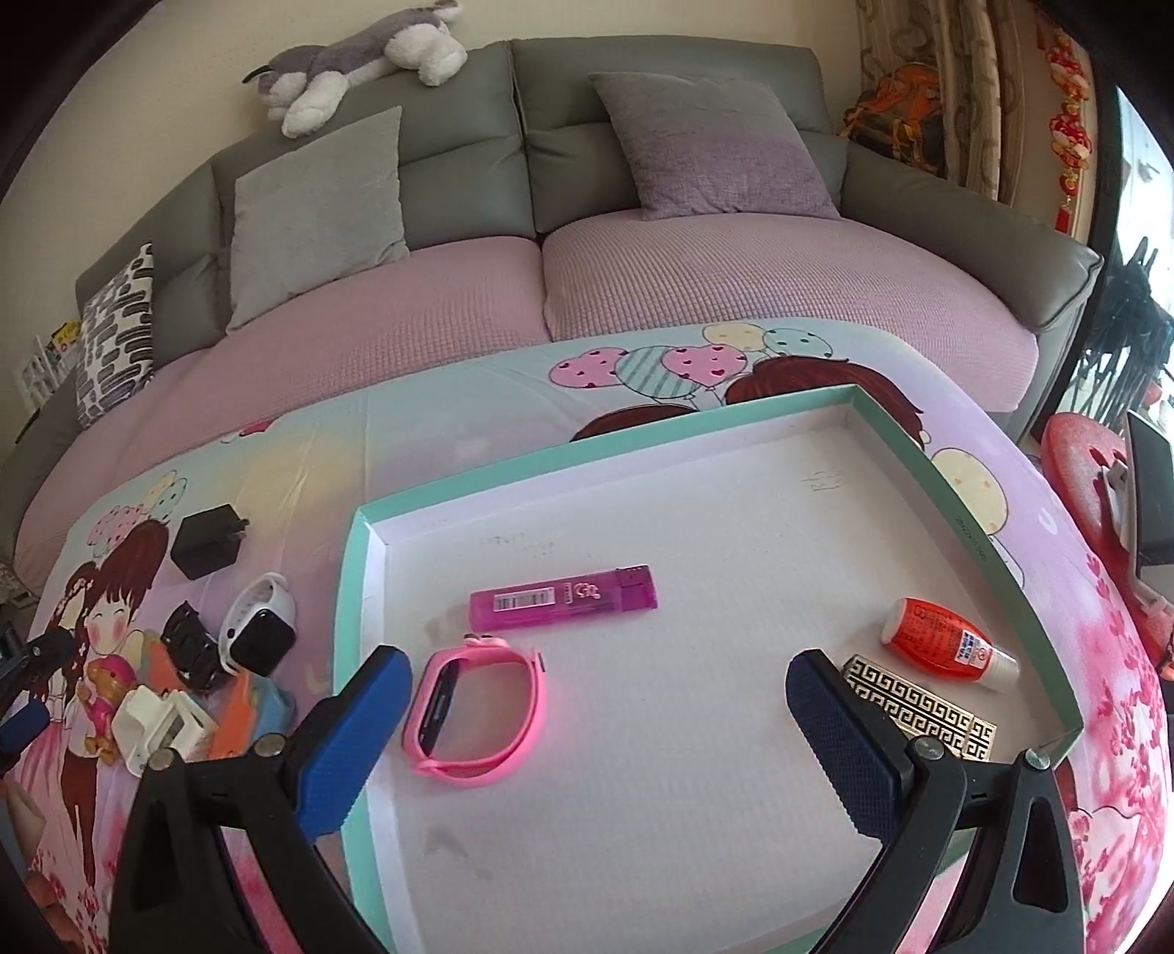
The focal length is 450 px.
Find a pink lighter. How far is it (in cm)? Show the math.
Location: (617, 591)
Edge pixels: (470, 613), (653, 586)
Size in the image = √((653 − 470)² + (613 − 586)²) = 185 px
Real size ≈ 7.9 cm
Depth = focal length × real size / size in the image = 450 × 7.9 / 185 = 19.2 cm
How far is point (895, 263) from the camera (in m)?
0.486
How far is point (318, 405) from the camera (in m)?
0.351
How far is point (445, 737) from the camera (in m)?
0.163
